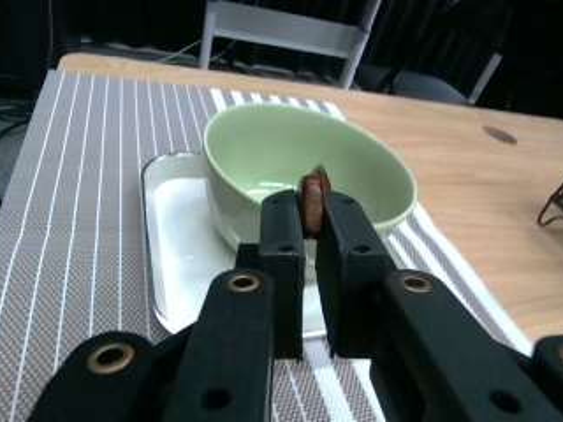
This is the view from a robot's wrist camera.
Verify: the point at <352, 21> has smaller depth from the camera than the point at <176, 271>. no
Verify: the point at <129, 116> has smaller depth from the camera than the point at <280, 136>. no
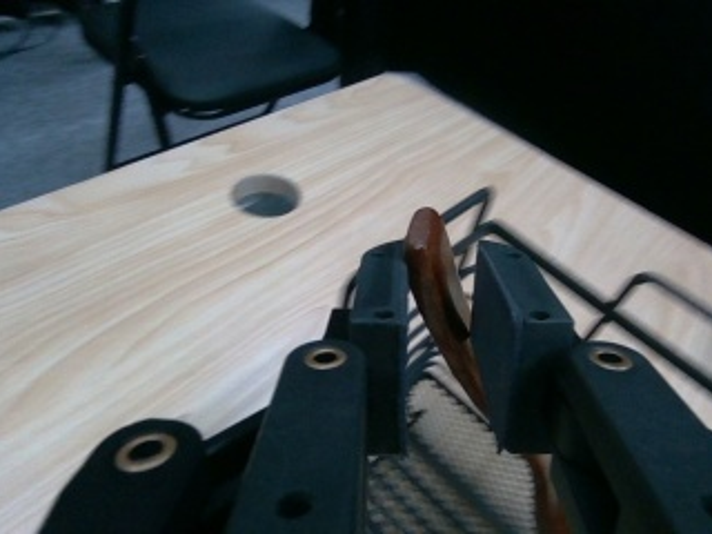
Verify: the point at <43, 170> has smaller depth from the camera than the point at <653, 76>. no
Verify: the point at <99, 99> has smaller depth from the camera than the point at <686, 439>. no
